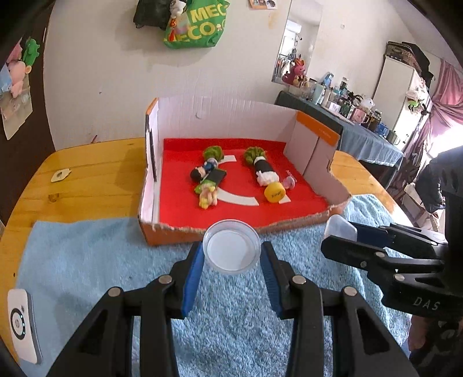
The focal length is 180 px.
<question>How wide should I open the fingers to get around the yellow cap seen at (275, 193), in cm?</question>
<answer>About 3.0 centimetres, judging by the image.</answer>
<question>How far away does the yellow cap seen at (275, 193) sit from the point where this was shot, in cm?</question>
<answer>About 24.2 centimetres.</answer>
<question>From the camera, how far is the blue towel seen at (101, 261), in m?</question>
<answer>0.148 metres or so.</answer>
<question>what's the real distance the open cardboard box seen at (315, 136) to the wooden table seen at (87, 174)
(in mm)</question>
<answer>Roughly 426 millimetres.</answer>
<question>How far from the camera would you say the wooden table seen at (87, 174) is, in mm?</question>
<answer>The wooden table seen at (87, 174) sits about 245 millimetres away.</answer>
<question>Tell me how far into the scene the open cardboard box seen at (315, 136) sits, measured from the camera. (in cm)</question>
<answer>Approximately 28.0 centimetres.</answer>
